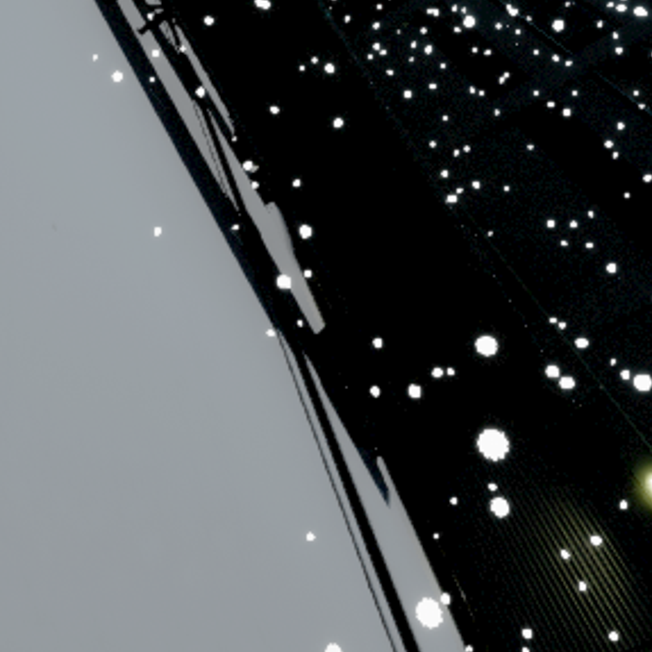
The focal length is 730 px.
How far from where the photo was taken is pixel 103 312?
7.05m

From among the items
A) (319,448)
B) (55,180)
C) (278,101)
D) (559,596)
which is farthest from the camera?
(559,596)

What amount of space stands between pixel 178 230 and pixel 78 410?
20.1ft

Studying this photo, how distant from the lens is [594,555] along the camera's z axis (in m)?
17.8

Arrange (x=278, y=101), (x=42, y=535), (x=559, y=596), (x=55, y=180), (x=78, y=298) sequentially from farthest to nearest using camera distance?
(x=559, y=596) > (x=278, y=101) > (x=55, y=180) > (x=78, y=298) > (x=42, y=535)

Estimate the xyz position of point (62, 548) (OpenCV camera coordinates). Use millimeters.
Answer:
(-1689, 1376, 4737)

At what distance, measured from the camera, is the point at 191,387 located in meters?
8.50

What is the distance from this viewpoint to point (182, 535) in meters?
6.54

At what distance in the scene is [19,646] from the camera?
4.01m

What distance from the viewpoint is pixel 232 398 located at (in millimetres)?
9792

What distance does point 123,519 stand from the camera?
568 cm

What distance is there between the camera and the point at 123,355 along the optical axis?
7.05 meters

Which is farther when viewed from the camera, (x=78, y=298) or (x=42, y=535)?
(x=78, y=298)

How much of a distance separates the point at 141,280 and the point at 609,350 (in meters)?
14.1

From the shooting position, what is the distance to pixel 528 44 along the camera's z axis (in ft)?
84.9

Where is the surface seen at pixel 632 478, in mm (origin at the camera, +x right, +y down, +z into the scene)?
(6480, 3061, 18334)

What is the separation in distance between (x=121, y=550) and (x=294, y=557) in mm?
3889

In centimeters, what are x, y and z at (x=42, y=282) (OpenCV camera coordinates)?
(-248, -36, 607)

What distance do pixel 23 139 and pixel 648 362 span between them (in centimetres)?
1608

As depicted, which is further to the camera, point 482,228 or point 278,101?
point 482,228

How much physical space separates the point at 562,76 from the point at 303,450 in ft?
58.4

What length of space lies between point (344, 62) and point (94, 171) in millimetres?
7071
